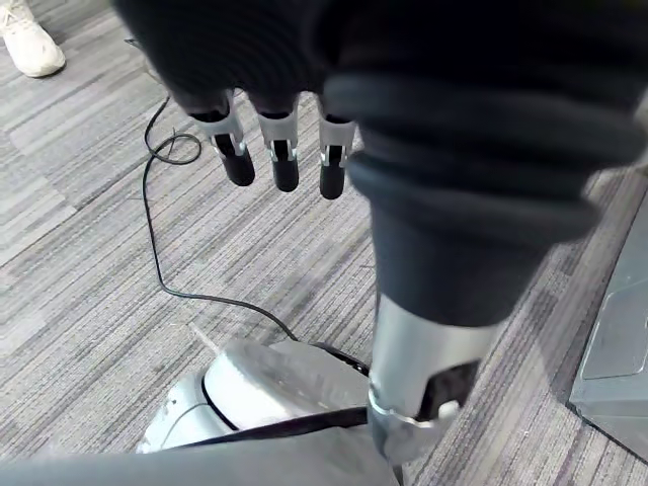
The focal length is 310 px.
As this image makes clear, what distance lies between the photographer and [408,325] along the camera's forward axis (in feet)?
0.207

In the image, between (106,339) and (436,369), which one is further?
(106,339)

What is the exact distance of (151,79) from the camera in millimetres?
714

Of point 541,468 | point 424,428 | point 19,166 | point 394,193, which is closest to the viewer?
point 394,193

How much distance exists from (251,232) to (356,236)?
0.602 ft

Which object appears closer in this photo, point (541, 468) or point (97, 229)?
point (541, 468)

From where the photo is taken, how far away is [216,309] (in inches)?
18.78

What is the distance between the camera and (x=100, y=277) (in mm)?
499

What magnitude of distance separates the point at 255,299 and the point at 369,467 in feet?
1.250

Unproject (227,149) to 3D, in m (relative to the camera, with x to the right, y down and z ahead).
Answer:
(-0.046, -0.045, 0.134)

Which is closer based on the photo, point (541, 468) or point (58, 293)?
point (541, 468)

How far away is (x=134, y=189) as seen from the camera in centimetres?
57.8

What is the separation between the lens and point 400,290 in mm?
62

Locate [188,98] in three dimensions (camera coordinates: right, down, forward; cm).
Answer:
(-3.5, -3.8, 7.7)

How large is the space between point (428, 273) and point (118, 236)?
61.5 centimetres

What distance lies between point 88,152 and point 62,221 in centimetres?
16.5

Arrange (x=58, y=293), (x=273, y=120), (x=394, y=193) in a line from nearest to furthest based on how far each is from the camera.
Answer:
(x=394, y=193) < (x=273, y=120) < (x=58, y=293)

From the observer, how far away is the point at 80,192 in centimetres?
57.6

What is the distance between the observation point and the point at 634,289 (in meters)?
0.405

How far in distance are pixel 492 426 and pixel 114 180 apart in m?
0.749

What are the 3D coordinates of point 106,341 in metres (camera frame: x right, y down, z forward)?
(-0.330, 0.131, 0.451)

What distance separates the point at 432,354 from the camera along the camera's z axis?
0.061 meters

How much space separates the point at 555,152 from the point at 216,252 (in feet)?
1.738
